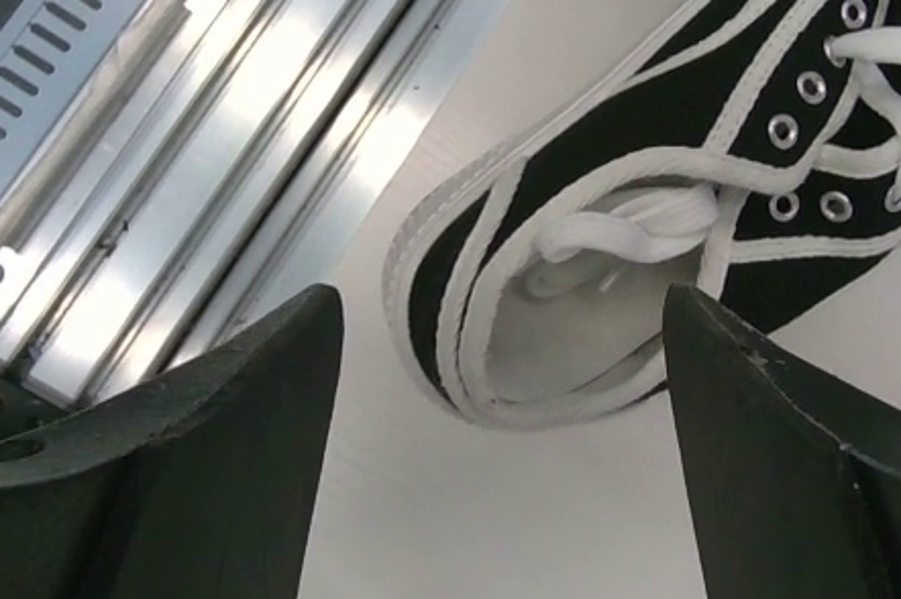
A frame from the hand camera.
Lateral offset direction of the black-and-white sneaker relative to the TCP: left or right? right
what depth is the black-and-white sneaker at approx. 19.6 cm
